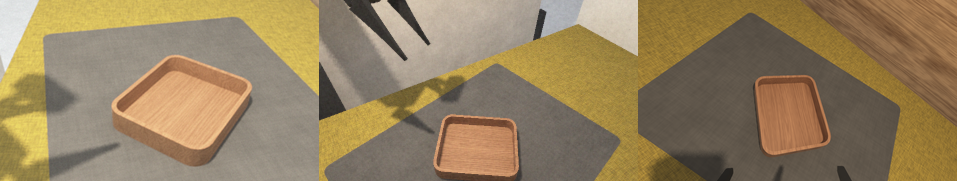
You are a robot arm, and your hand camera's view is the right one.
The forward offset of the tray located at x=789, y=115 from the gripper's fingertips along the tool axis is 23.9 cm.
